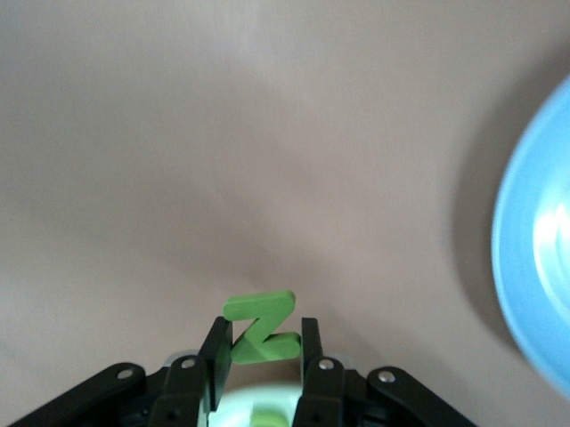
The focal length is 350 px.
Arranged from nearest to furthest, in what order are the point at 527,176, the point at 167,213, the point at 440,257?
the point at 527,176
the point at 440,257
the point at 167,213

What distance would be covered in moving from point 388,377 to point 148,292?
0.164 metres

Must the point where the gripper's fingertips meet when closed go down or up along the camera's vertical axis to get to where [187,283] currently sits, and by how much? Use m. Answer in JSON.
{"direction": "up", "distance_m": 0.021}

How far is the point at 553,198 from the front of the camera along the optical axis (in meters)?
0.164

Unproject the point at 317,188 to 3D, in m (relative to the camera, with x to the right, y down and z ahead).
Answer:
(0.016, -0.016, 0.192)

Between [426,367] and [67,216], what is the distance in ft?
0.785

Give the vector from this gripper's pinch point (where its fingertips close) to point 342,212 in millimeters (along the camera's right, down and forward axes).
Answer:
(41, -65, 28)

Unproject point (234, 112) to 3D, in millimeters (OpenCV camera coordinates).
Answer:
(-30, -59, 194)

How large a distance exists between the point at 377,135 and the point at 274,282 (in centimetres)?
10.1

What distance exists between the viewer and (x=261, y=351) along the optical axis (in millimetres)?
147

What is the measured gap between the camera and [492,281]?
0.185m

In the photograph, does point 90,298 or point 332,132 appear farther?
point 90,298

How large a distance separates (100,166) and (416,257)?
0.195 m

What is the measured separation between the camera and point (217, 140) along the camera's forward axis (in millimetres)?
198

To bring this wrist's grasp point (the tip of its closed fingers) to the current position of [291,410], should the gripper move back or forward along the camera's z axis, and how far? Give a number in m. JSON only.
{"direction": "forward", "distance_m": 0.035}

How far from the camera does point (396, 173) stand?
0.605 feet

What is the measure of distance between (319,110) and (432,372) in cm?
16.1

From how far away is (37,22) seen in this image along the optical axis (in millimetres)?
204

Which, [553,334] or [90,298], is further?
[90,298]

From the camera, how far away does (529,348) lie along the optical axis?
16.7 centimetres

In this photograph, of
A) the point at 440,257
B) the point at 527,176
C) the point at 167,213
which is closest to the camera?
the point at 527,176

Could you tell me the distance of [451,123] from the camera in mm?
176

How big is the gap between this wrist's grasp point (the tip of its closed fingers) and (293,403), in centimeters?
5.9

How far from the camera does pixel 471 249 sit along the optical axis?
18.4 cm

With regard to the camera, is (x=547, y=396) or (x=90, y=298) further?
(x=90, y=298)

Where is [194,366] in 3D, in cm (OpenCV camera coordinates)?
(-3.1, 5.0, 11.6)

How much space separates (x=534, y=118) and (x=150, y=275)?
8.92 inches
